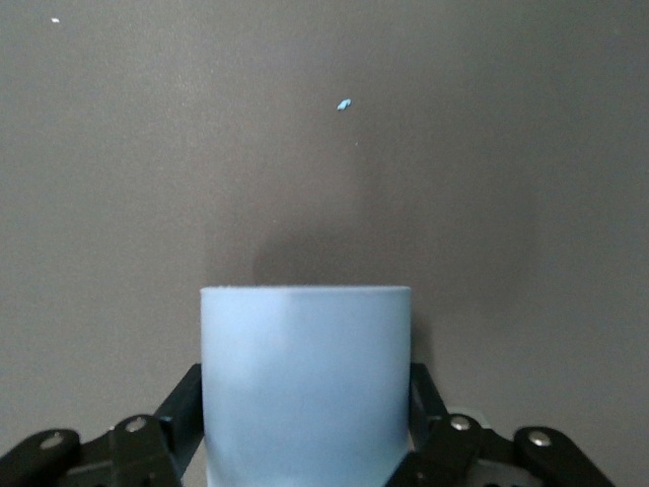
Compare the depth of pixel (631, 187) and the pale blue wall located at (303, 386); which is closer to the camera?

the pale blue wall located at (303, 386)

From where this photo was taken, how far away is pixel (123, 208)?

about 18.7 cm

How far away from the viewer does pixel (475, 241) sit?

about 18.8 cm

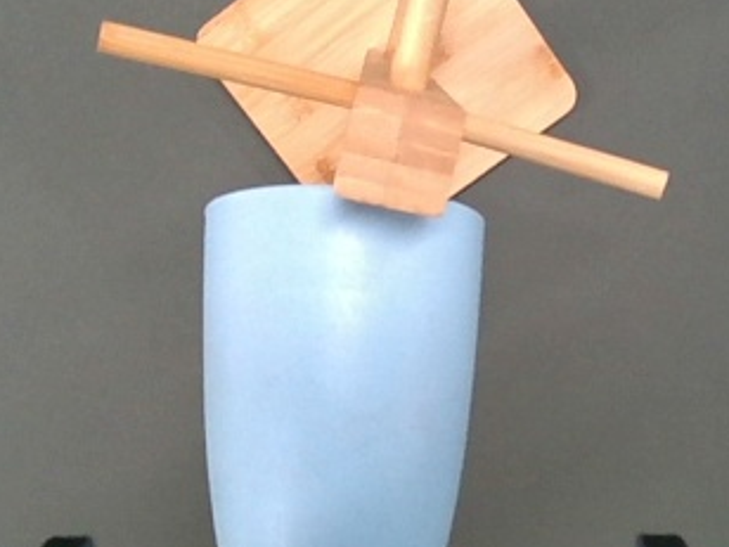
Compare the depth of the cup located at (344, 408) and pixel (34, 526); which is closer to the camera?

the cup located at (344, 408)

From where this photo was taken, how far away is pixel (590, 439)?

about 58.2 cm

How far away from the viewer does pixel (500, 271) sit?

about 55.5 cm

